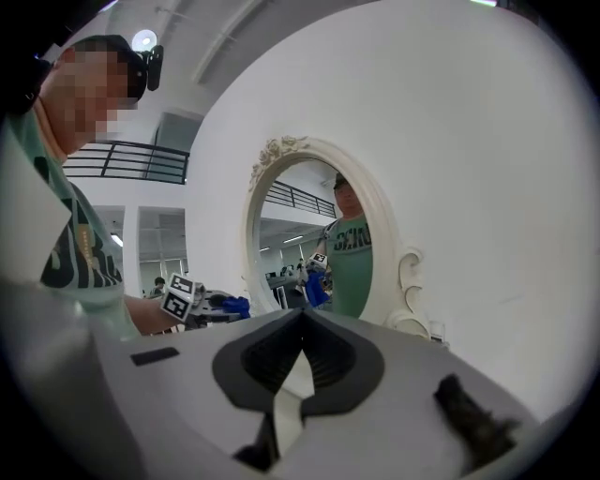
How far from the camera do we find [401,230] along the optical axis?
9.37 inches

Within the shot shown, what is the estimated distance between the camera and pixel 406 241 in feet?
0.767

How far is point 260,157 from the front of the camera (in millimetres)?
425

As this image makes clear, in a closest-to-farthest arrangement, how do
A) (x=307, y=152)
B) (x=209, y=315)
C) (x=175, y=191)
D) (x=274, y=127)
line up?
(x=209, y=315)
(x=307, y=152)
(x=274, y=127)
(x=175, y=191)

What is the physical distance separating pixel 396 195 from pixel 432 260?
0.461 feet

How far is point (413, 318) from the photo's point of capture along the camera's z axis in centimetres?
20.0

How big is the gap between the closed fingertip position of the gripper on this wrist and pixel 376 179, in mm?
281

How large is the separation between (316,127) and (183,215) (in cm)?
282.2

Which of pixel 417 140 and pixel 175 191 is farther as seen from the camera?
pixel 175 191

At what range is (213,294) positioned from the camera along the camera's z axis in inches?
12.78

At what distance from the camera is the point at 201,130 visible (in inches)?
60.82

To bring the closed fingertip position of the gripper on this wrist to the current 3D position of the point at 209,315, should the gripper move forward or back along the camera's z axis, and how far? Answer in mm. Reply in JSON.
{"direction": "forward", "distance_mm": 160}

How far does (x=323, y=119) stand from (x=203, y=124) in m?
2.328

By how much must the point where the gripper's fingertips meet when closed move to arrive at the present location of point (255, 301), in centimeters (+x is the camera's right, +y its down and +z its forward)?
(-16.9, 17.7, 38.9)

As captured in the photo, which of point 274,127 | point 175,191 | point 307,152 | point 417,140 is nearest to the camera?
point 417,140

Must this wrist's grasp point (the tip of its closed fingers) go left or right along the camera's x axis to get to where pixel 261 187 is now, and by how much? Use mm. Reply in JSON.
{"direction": "left", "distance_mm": 138}

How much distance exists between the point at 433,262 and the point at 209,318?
0.475m

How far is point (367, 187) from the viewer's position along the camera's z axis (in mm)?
250

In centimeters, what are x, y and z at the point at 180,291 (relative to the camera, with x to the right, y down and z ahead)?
(-26.7, 11.2, 24.5)

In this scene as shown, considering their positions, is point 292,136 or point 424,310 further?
point 292,136

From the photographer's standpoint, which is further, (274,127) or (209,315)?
(274,127)

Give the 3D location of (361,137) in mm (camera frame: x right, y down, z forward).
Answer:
(133, -232, 267)

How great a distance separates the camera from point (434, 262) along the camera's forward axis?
203 millimetres

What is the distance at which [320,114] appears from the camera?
326 mm

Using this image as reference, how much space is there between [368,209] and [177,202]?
2.779 meters

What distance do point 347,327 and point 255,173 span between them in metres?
0.511

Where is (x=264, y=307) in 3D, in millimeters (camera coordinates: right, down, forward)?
(-132, 240, 466)
